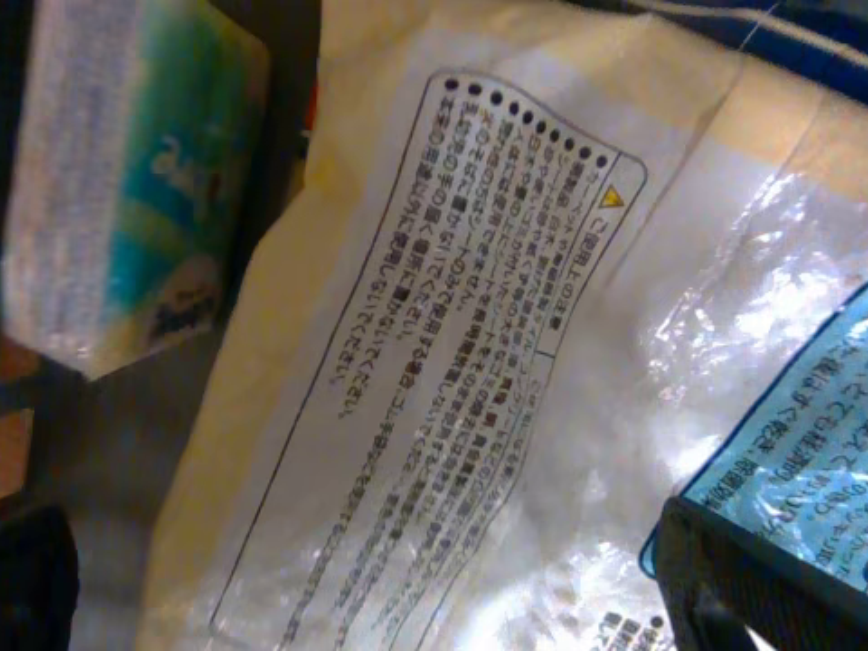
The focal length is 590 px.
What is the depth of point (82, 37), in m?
0.10
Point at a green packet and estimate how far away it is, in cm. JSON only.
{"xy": [147, 69], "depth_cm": 10.3}
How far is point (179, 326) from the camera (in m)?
0.14
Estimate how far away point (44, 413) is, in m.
0.16
